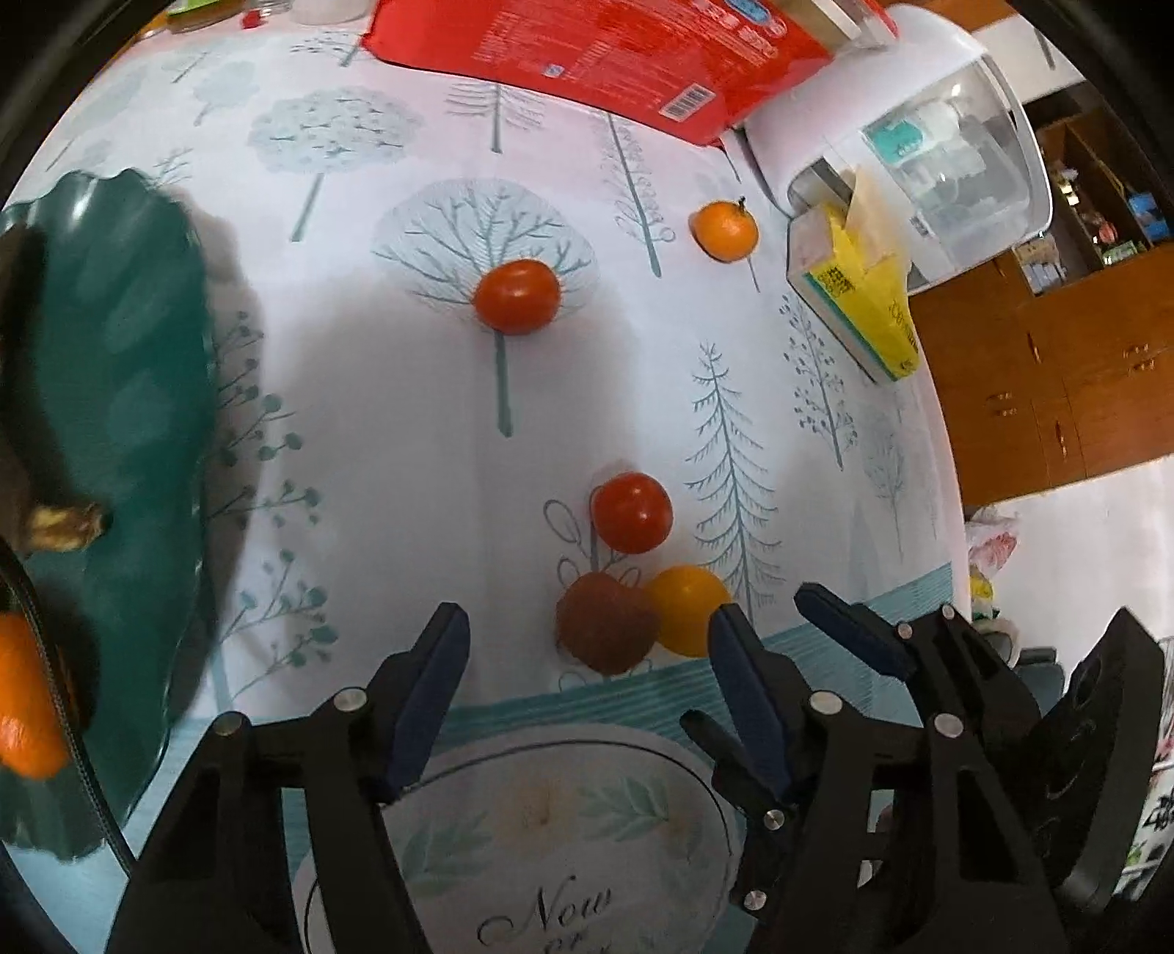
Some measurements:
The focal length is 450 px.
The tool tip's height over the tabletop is 20 mm.
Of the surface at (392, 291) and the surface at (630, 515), the surface at (392, 291) is lower.
